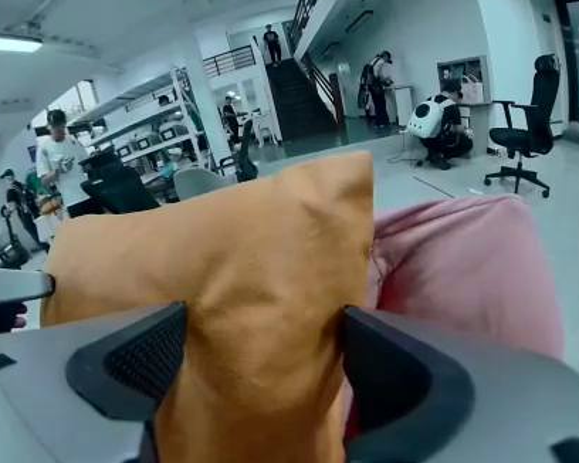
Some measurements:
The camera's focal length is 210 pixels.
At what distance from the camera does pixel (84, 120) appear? 201.3 centimetres.
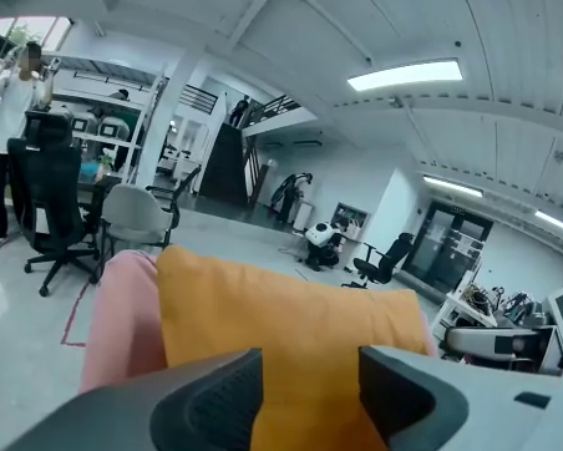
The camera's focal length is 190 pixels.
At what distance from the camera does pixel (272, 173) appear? 655.2 centimetres.
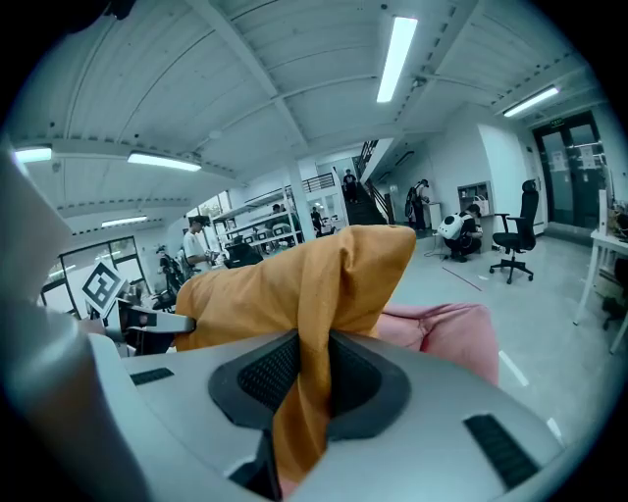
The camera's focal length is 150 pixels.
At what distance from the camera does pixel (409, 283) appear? 190.8 centimetres.
